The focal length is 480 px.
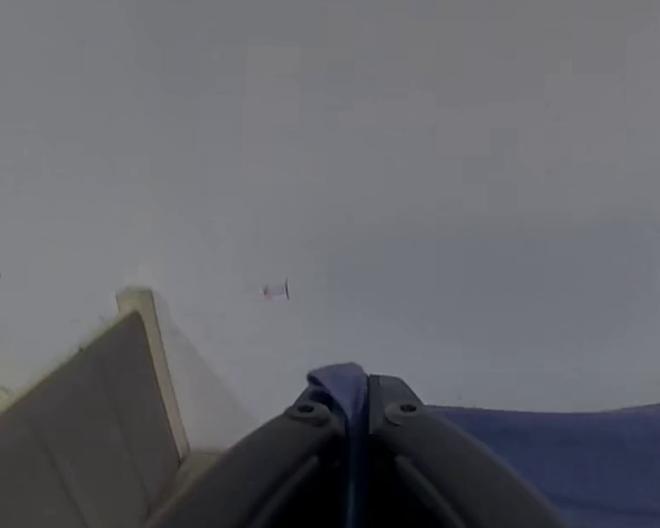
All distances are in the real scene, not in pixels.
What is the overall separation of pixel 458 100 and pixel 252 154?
0.332 metres

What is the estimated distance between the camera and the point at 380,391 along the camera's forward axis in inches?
4.11

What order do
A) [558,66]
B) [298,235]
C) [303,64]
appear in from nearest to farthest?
[558,66], [303,64], [298,235]

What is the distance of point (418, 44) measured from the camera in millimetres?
631

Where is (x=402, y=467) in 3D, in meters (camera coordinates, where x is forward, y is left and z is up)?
(0.082, -0.012, -0.037)

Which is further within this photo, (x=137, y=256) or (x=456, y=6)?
(x=137, y=256)

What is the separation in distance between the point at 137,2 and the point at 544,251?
791mm

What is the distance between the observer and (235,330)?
87.9cm

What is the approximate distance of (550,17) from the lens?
57.1 cm

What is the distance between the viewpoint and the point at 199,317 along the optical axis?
2.914 ft

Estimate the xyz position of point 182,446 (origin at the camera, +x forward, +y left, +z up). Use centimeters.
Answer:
(98.0, 31.6, -39.9)

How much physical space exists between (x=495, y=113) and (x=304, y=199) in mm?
320

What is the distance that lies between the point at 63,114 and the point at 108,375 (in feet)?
1.612

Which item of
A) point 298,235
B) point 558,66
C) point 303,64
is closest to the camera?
point 558,66

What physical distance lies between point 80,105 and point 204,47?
11.35 inches

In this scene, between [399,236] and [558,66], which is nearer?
[558,66]

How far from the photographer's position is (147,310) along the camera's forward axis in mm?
878

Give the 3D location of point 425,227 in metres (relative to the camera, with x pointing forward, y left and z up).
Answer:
(0.729, -0.146, 0.055)

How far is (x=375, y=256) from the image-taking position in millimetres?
765

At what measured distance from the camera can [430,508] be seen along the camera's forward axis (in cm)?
7.4

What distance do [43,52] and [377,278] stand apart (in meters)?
0.765

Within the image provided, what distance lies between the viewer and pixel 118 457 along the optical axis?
29.67 inches
